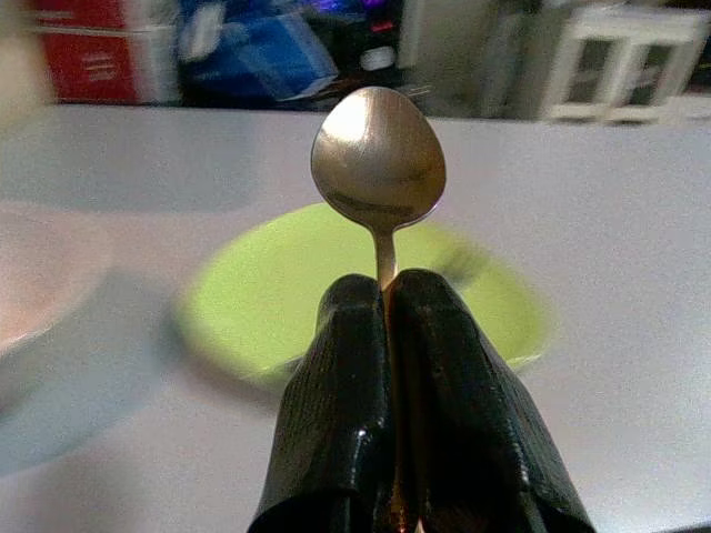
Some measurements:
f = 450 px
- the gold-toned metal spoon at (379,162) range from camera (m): 0.126
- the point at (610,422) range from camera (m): 0.245
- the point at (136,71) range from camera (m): 0.730
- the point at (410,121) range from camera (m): 0.129
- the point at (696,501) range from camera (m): 0.210
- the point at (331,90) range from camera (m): 0.947
